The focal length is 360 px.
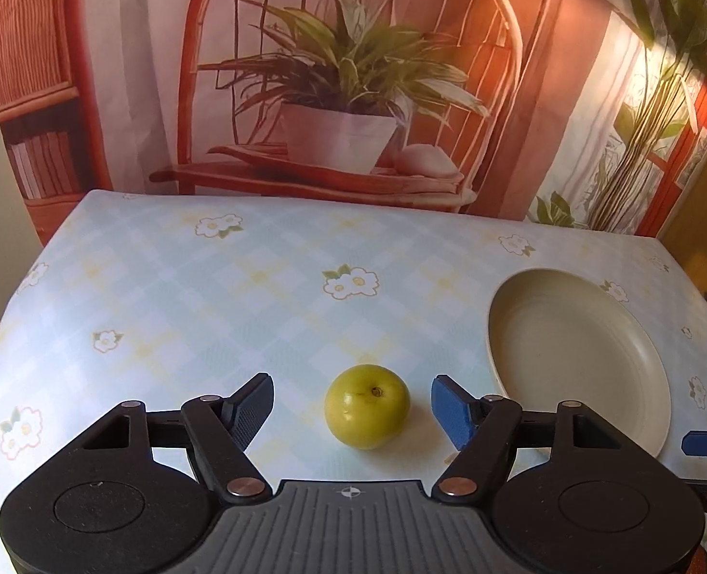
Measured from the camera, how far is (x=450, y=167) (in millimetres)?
460

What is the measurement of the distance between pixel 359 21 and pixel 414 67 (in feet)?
0.27

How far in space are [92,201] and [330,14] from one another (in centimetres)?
33.6

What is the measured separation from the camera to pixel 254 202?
1.149ft

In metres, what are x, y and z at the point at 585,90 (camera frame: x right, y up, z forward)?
(0.325, 0.278, 0.373)

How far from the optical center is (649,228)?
55.9 centimetres

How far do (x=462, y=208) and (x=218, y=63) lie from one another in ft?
1.28

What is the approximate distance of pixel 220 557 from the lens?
4.0 centimetres

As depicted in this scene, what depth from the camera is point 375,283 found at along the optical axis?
0.959 feet

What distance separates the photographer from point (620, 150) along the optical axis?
17.36 inches

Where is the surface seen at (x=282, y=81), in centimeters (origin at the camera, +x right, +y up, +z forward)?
(-8.1, 23.6, 36.0)

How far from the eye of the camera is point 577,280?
297 millimetres

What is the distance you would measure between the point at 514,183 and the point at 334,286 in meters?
0.37

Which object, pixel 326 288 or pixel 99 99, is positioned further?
pixel 99 99

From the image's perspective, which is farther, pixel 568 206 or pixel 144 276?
pixel 568 206

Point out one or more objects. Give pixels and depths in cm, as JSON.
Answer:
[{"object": "floral tablecloth", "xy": [190, 297], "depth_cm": 25.5}, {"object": "small round green fruit", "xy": [367, 406], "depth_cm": 17.4}]

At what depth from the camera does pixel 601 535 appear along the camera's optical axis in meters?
0.04

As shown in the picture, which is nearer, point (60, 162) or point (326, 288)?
point (326, 288)
